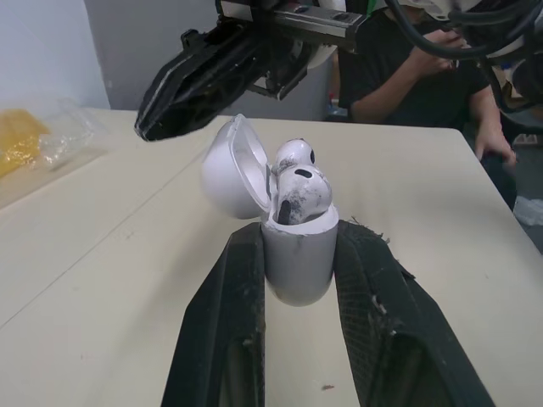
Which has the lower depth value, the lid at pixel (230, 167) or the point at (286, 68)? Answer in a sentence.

The lid at pixel (230, 167) is nearer.

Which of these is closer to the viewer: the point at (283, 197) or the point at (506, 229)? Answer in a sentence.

Pretty sure it's the point at (283, 197).

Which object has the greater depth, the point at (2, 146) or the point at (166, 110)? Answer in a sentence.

The point at (2, 146) sits farther back.

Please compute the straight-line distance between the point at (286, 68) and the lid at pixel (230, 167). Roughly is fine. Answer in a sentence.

I get 4 inches.

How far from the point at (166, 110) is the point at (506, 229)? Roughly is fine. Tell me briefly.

13 inches or so.

